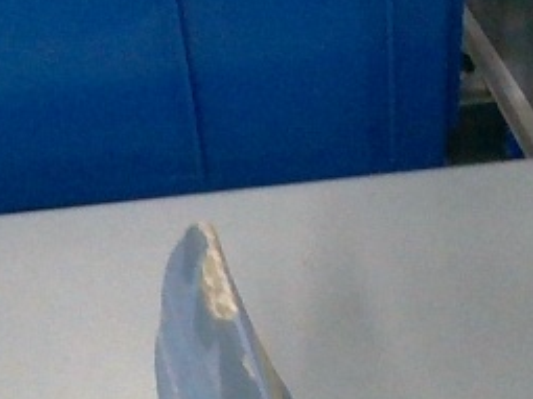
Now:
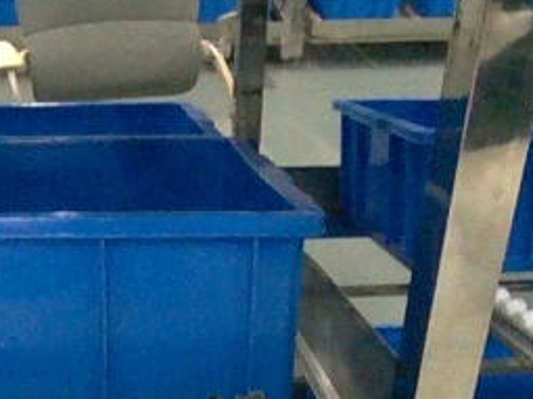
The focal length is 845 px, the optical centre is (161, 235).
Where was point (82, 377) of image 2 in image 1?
[165, 110]
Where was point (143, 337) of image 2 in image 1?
[238, 49]
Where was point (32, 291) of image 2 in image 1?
[79, 0]
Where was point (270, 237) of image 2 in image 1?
out of view
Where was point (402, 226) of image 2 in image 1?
out of view
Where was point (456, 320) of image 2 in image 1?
out of view
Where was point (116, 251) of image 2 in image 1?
out of view
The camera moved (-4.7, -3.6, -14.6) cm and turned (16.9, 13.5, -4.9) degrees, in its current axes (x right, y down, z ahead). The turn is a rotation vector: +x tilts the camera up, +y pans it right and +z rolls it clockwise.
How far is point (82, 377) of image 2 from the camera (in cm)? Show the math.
In image 1: (165, 110)
Lens distortion: small
Without the rotation = (165, 110) rotated by (-16.9, -13.5, 4.9) degrees = (-39, 354)
Parallax in x = -39 - 82 = -121 px
Pixels from centre = -39 - 161 = -200 px
Depth = (focal length * move right - pixels from centre * move ahead) / parallax = (845 * (-4.7) - (-200) * (-14.6)) / (-121) = (-3971.5 - 2920) / (-121) = -6891.5 / (-121) = 57.0 cm
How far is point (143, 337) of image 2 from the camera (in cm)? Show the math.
In image 1: (238, 49)
Lens distortion: small
Without the rotation = (238, 49) rotated by (-16.9, -13.5, 4.9) degrees = (42, 300)
Parallax in x = 42 - 143 = -101 px
Pixels from centre = 42 - 161 = -119 px
Depth = (focal length * move right - pixels from centre * move ahead) / parallax = (845 * (-4.7) - (-119) * (-14.6)) / (-101) = (-3971.5 - 1737.4) / (-101) = -5708.9 / (-101) = 56.5 cm
